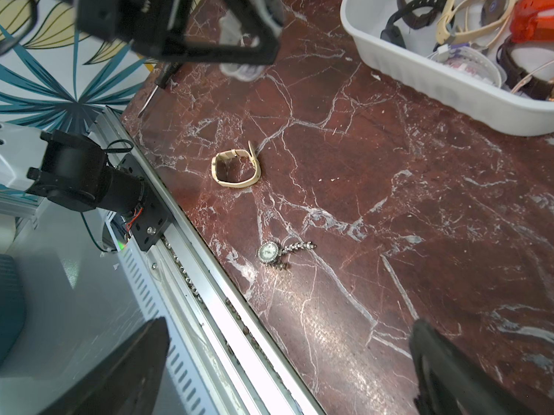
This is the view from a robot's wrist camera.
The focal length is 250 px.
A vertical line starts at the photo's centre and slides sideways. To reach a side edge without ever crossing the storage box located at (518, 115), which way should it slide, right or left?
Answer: Left
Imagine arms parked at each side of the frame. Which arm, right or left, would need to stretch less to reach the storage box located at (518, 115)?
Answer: Right
